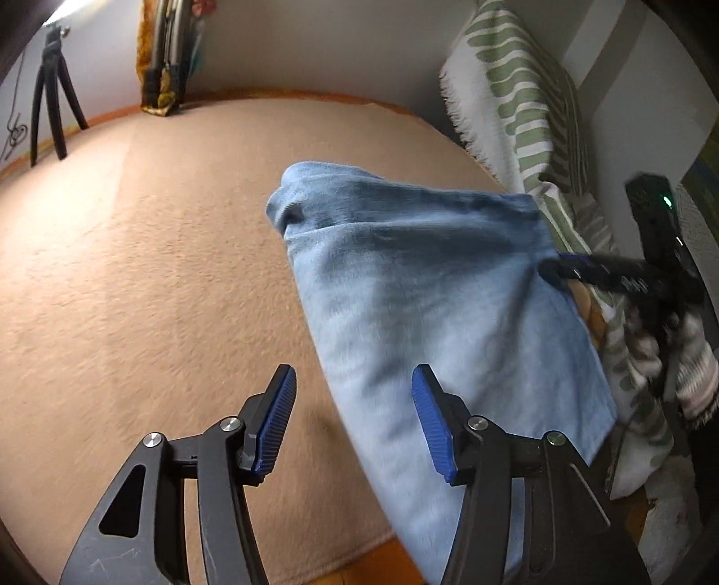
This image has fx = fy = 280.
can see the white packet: no
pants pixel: (432,315)
